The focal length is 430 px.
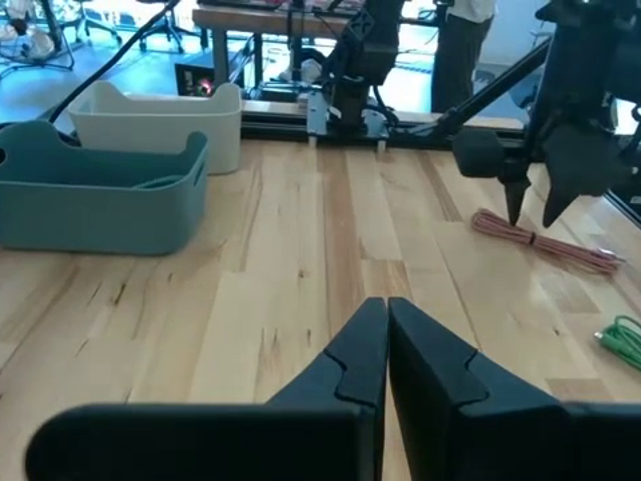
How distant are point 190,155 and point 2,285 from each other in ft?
0.70

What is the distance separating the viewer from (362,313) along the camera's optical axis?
94mm

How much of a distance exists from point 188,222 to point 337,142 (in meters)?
0.32

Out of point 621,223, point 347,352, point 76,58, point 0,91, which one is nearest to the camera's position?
point 347,352

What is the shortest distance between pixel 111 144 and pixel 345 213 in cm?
28.0

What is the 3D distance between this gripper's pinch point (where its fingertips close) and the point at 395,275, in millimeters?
322

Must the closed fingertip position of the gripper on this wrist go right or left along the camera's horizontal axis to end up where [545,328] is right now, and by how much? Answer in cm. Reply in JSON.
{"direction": "right", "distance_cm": 18.4}

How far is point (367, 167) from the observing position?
2.050 ft

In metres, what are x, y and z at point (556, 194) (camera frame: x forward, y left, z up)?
(0.346, -0.196, 0.038)

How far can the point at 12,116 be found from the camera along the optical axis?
9.132 ft

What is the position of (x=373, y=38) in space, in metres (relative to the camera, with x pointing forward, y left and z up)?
(0.596, -0.074, 0.280)

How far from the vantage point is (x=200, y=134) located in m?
0.48

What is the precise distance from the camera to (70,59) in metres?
3.76

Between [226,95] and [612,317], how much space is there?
53.1cm

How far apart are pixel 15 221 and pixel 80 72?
385.9 centimetres

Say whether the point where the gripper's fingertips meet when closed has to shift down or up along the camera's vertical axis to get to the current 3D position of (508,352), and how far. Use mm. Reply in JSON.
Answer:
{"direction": "down", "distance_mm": 72}

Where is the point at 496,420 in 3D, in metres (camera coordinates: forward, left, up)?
(0.044, -0.019, -0.019)

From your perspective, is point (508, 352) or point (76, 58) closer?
point (508, 352)

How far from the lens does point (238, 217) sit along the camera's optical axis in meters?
0.50

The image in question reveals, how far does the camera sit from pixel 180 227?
1.384ft

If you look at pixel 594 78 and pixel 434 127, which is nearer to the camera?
pixel 594 78

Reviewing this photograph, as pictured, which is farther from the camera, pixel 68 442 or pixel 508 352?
pixel 508 352

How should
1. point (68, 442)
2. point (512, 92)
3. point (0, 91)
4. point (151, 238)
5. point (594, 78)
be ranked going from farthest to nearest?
point (0, 91) > point (512, 92) > point (151, 238) > point (594, 78) > point (68, 442)

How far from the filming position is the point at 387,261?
443 mm

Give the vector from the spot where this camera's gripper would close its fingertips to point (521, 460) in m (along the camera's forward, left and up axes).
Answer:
(-0.070, -0.001, 0.000)

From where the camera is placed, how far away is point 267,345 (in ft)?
1.13

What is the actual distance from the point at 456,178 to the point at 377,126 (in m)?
0.15
